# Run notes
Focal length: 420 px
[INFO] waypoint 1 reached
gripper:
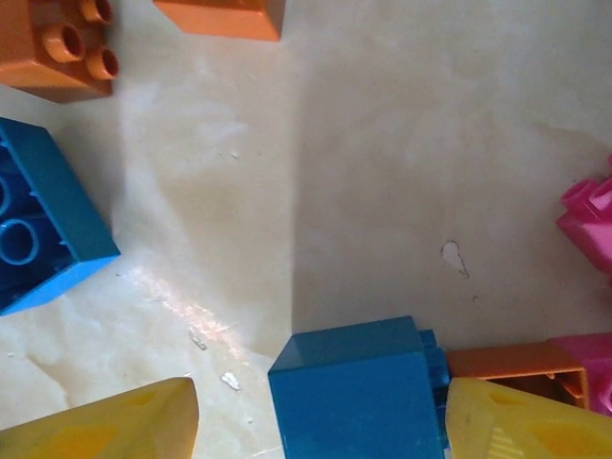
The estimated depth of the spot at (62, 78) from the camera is 11.7 centimetres.
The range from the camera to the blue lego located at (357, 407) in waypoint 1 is 9.8 centimetres.
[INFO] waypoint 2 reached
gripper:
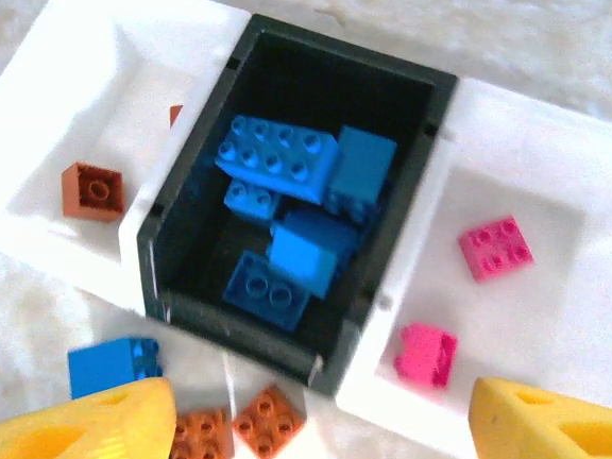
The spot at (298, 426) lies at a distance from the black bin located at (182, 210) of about 13.7 centimetres.
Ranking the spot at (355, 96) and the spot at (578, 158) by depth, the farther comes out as the spot at (355, 96).
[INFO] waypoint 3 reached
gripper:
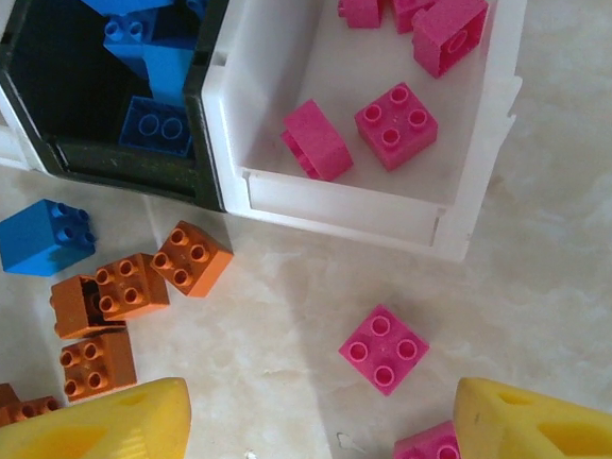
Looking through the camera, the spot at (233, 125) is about 19.1 centimetres away.
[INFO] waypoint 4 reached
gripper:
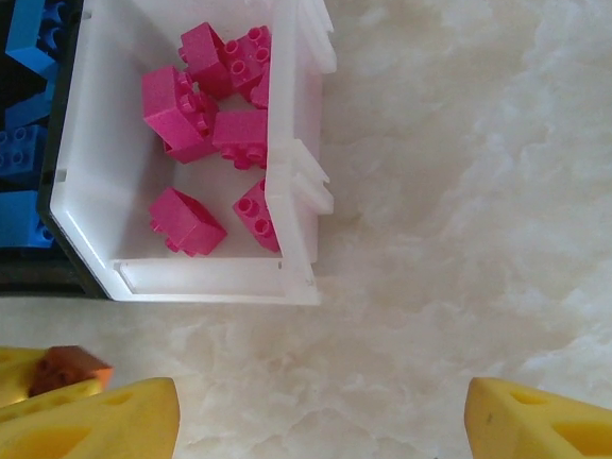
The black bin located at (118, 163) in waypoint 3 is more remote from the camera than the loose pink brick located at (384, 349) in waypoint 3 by 3.5 centimetres.
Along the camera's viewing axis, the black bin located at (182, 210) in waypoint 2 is 22.4 centimetres out.
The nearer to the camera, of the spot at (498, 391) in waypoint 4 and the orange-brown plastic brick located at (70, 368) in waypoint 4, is the spot at (498, 391) in waypoint 4.
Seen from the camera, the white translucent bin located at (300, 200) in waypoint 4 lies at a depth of 18.7 centimetres.
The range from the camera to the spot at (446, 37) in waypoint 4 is 24.2 centimetres.
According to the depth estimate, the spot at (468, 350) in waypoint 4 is 20.2 centimetres from the camera.
